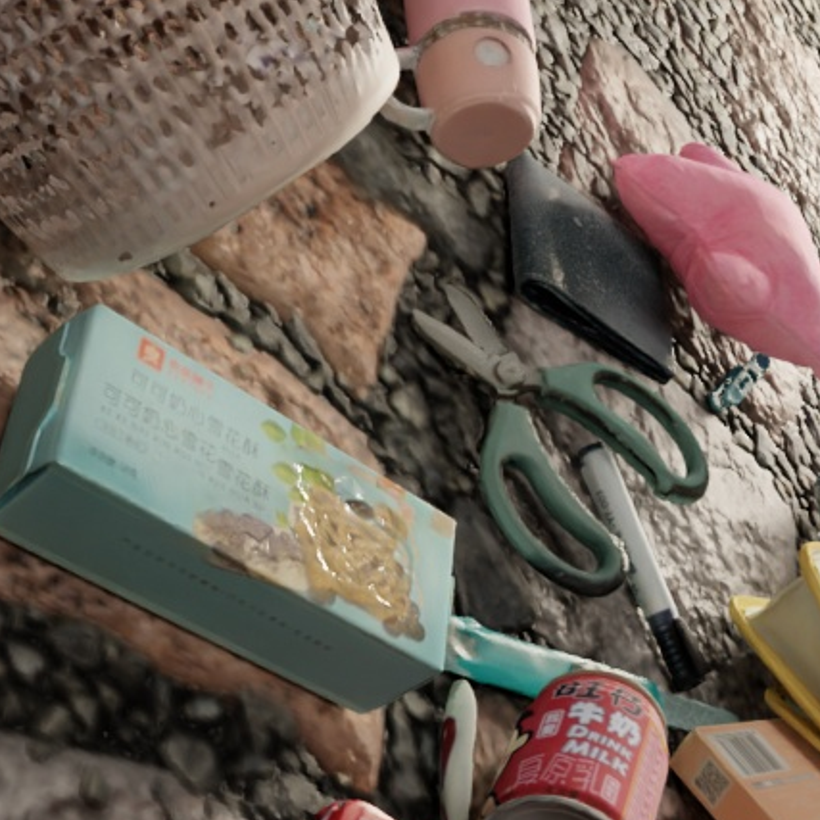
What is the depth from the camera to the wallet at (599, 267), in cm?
95.1
